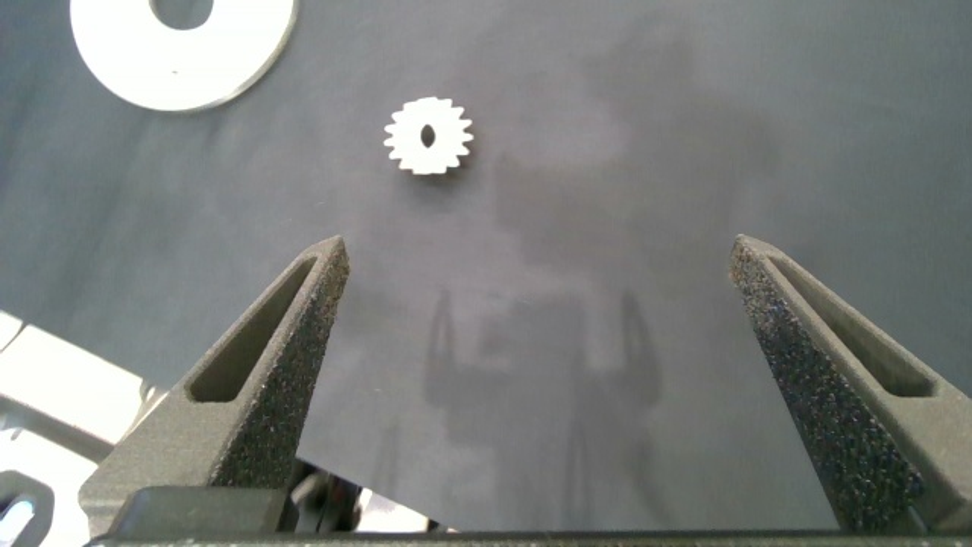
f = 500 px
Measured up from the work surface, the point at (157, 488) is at 0.224 m.
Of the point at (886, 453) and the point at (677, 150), the point at (677, 150) is lower.
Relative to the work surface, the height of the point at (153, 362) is 0.000 m.
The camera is 0.283 m above the work surface.
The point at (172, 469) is 0.221 m above the work surface.
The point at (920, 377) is 0.196 m above the work surface.
